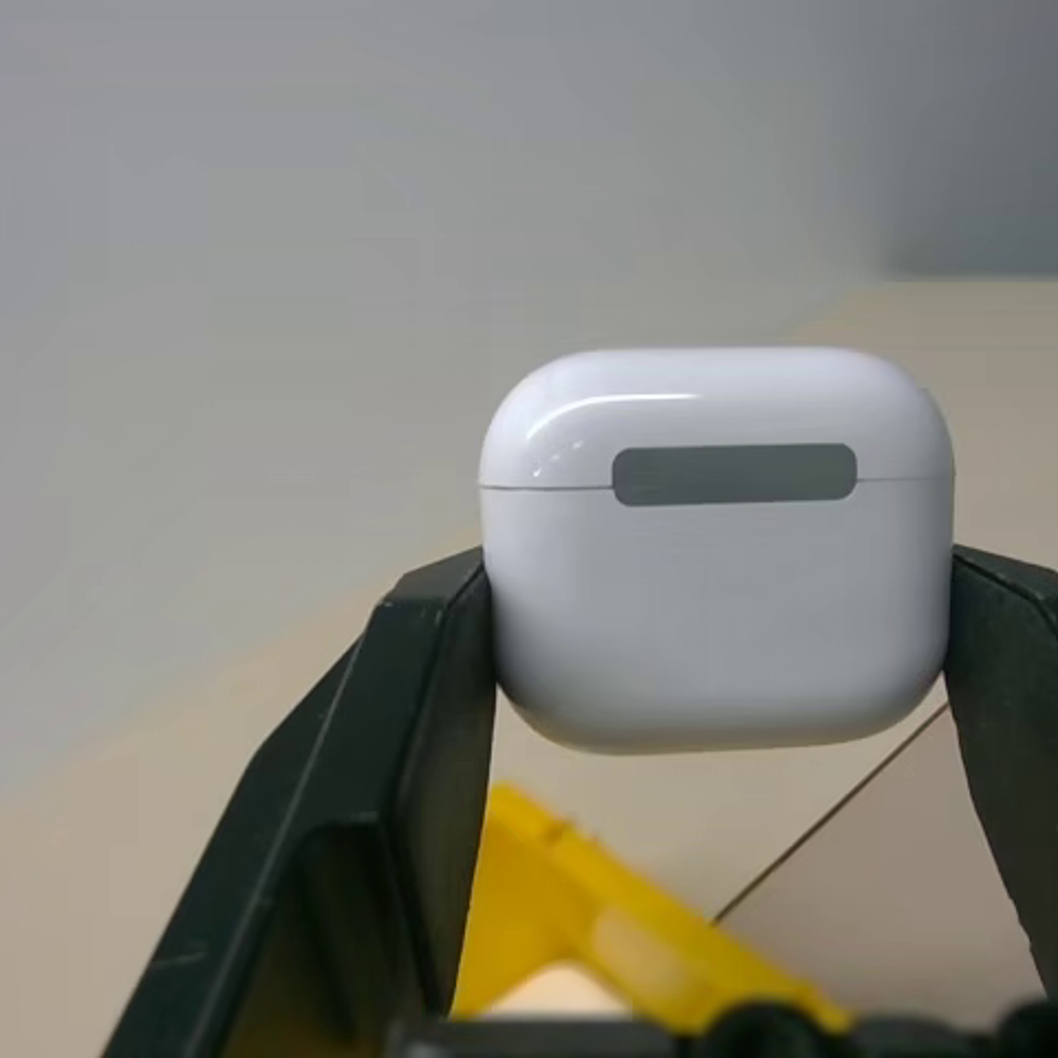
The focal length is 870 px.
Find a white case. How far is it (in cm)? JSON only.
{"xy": [717, 523], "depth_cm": 8.8}
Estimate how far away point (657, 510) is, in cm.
8.7
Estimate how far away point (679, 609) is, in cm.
8.8
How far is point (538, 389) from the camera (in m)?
0.088
